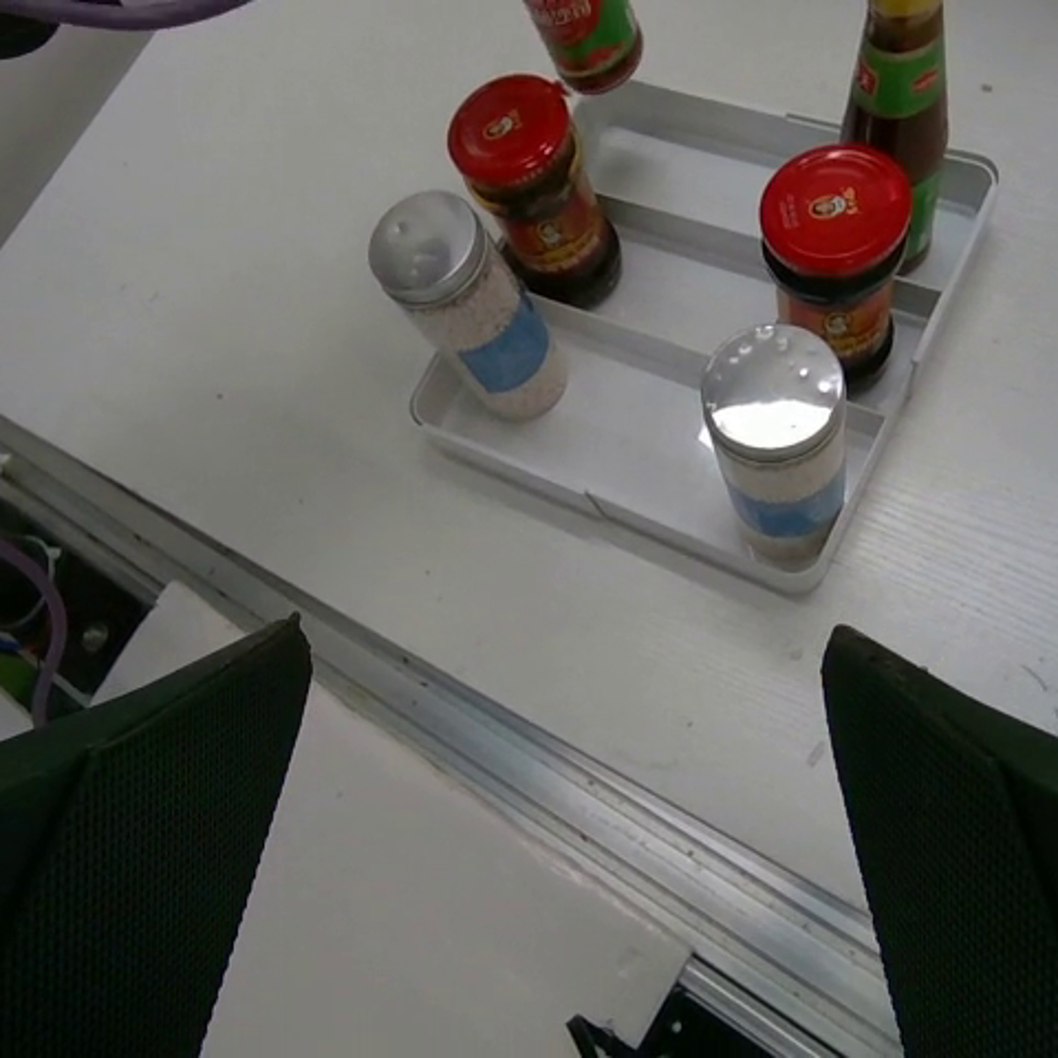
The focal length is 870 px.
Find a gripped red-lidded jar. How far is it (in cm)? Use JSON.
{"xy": [514, 144], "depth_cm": 43.6}
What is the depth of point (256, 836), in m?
0.128
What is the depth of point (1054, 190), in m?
0.506
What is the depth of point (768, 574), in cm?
47.1
